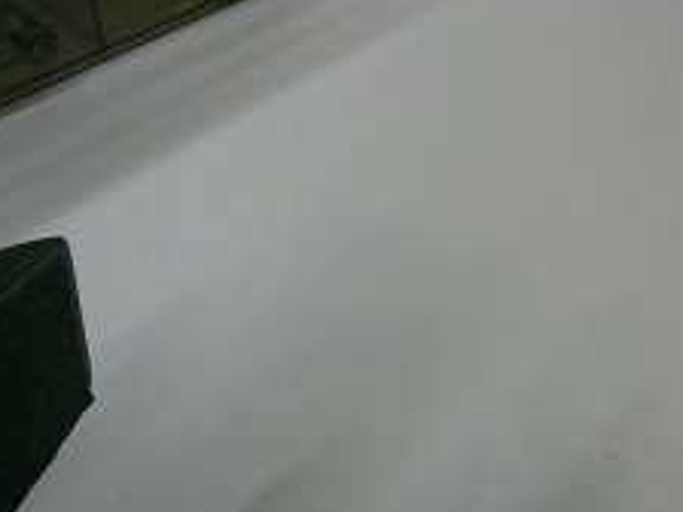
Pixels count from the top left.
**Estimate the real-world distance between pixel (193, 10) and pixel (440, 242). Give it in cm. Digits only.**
12.2

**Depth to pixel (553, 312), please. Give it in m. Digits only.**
0.156

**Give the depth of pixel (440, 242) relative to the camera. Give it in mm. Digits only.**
169

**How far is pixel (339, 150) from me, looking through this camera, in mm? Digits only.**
190

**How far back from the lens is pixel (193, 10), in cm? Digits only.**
22.6

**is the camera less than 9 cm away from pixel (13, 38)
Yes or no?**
no

